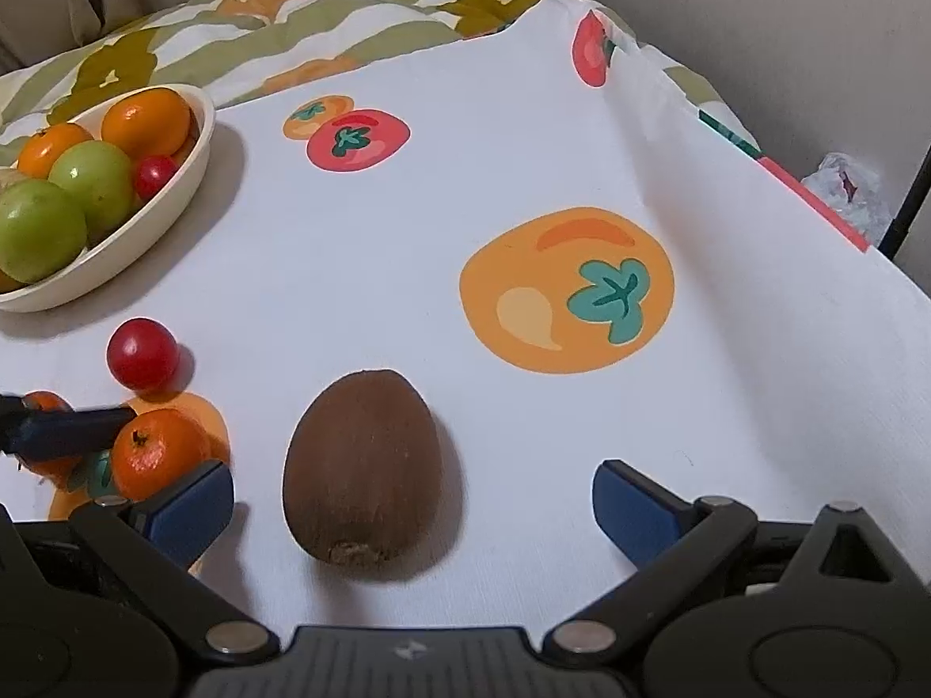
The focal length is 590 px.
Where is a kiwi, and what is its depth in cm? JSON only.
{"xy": [361, 462], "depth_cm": 16.4}
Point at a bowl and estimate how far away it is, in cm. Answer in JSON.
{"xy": [142, 230], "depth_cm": 27.1}
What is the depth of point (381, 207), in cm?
28.2
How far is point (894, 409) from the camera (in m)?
0.119
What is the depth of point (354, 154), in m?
0.315
